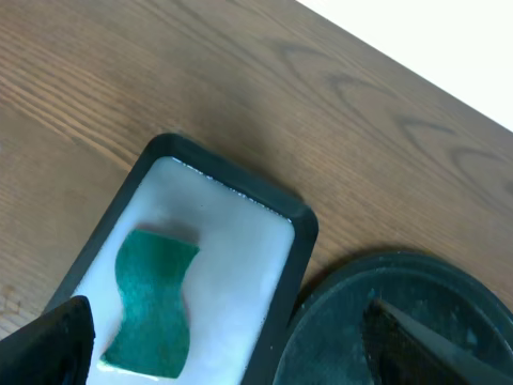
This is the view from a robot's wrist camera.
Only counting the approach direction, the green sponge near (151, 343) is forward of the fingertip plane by 12.9 centimeters.
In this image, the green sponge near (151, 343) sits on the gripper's left.
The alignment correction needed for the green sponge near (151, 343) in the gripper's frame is 6.2 centimeters left and 16.4 centimeters down.
